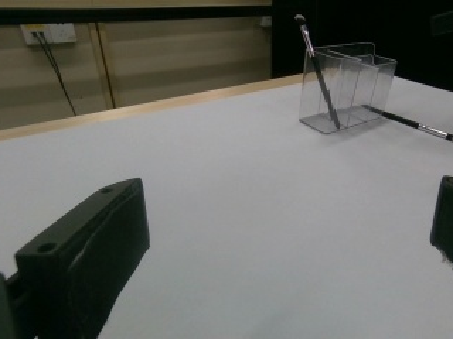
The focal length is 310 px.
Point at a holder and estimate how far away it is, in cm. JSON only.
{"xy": [357, 72], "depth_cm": 38.6}
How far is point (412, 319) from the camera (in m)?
0.191
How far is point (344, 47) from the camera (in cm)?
42.5
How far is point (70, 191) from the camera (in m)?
0.284
